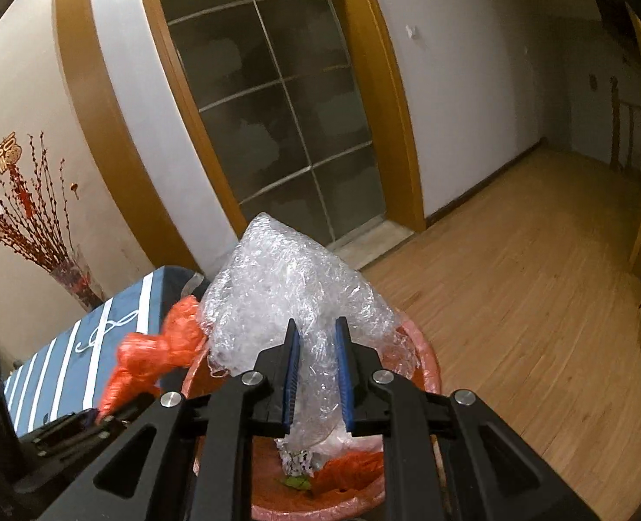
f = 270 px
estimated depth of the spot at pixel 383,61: 104cm
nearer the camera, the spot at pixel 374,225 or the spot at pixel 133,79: the spot at pixel 133,79
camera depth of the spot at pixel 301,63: 112cm
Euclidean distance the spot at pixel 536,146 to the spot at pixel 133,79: 375cm
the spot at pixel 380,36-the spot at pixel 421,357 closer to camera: the spot at pixel 421,357
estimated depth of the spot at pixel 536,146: 225cm
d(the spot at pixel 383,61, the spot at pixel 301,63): 42cm
